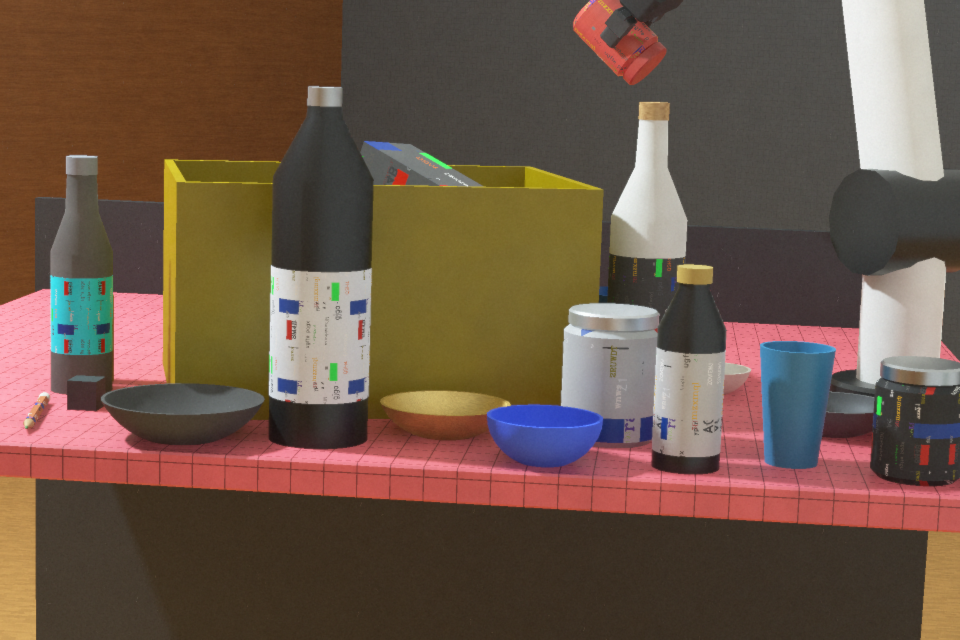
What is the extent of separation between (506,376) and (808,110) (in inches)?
147.52

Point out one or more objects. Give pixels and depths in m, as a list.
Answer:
- jar (612, 369): 1.638 m
- cup (794, 401): 1.582 m

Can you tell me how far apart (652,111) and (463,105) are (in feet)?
14.049

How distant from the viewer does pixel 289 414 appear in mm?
1611

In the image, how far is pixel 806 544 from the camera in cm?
247.6

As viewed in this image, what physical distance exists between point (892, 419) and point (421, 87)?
4.726 metres

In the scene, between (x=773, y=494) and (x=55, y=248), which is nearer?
(x=773, y=494)

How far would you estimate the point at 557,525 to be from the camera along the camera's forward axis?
8.229 ft

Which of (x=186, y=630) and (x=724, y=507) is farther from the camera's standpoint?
(x=186, y=630)

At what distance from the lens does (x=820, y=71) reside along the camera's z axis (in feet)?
17.402

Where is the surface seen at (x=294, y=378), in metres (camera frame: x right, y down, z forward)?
(-0.161, 0.051, 1.604)

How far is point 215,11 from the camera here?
230.08 inches

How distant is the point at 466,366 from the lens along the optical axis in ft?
5.765

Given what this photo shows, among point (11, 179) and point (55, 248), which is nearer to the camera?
point (55, 248)

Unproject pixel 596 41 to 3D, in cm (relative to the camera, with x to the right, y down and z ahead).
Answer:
(14.0, -33.5, 223.2)

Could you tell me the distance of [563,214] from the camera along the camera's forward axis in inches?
69.04

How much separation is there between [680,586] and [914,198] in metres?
0.888

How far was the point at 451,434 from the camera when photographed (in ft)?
5.397
